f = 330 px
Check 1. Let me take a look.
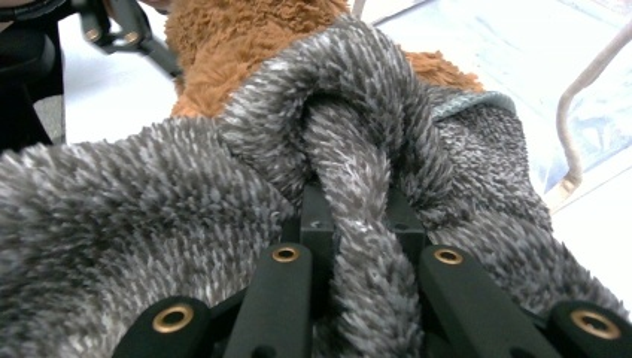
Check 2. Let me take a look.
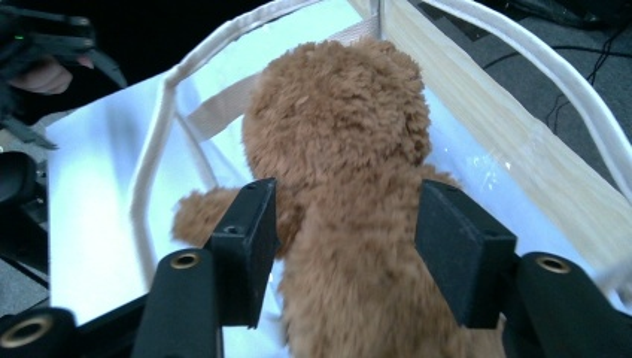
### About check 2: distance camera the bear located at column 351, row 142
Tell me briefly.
Approximately 0.188 metres.

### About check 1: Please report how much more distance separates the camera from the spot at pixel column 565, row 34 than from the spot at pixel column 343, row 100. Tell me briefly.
The gap is 0.197 metres.

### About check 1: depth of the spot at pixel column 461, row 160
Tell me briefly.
The spot at pixel column 461, row 160 sits about 0.106 metres away.

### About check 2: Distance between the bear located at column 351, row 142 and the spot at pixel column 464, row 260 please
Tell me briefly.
Around 0.120 metres.

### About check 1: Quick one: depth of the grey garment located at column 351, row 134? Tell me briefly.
About 0.086 metres.

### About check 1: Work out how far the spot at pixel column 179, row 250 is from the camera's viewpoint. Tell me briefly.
About 0.087 metres from the camera.

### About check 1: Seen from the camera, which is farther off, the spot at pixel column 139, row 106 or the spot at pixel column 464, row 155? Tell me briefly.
The more distant is the spot at pixel column 139, row 106.

